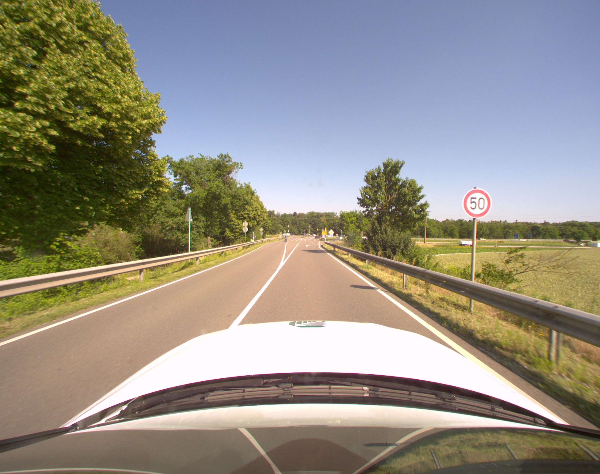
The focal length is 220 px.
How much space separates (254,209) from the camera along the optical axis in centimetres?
3996

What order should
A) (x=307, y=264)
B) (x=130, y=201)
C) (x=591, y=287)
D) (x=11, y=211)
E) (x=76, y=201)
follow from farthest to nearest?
(x=591, y=287), (x=307, y=264), (x=130, y=201), (x=76, y=201), (x=11, y=211)

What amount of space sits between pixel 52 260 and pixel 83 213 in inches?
65.7

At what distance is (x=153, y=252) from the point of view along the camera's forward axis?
25223 millimetres

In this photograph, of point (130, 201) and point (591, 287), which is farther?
point (591, 287)

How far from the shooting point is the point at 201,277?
8.54 m

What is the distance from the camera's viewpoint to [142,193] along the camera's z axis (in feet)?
29.2

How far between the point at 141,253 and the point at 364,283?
2354 centimetres

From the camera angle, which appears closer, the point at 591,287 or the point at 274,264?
the point at 274,264

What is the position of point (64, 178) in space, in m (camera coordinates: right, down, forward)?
(-6.99, -1.65, 6.55)

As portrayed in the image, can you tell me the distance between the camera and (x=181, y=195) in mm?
19580

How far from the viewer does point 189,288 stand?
675 cm

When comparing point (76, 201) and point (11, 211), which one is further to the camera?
point (76, 201)

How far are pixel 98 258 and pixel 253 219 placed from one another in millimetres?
33126

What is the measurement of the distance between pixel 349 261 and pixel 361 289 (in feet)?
22.7

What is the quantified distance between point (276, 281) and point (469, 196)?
5.77m

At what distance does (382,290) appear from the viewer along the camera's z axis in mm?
6251

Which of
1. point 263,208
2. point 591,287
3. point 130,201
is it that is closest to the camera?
point 130,201

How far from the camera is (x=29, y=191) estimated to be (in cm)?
619

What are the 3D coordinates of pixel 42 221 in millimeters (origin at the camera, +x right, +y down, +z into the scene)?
(-7908, -436, 6784)

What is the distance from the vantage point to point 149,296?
5851 mm

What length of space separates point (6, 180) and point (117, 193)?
269 cm

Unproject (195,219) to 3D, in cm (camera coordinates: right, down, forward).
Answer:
(-942, -137, 1955)
